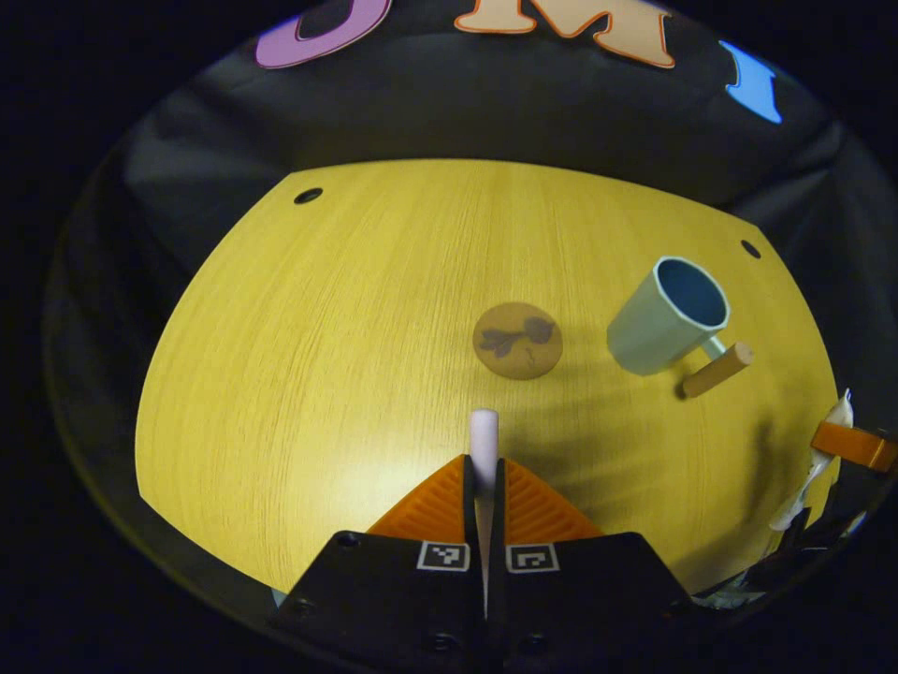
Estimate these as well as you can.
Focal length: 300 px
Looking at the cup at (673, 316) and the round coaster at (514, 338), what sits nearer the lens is the cup.
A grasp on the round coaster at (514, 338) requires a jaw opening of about 8.5 cm.
